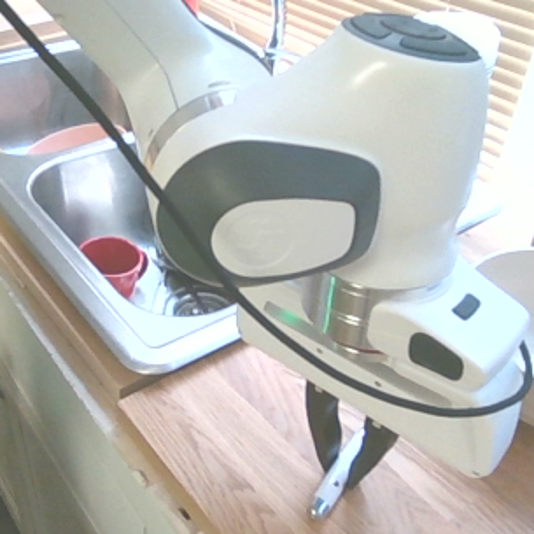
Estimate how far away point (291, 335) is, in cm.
48.0
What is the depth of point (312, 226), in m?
0.329
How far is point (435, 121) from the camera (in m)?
0.323
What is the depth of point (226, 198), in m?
0.317
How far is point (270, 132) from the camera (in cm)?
32.3
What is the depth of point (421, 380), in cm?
41.4
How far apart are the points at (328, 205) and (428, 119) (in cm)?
6.1
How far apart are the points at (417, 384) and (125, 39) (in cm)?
26.7
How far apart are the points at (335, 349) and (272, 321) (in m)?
0.052
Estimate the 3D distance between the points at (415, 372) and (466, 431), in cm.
4.7
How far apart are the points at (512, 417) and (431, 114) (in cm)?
18.7
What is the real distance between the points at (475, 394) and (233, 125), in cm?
20.0
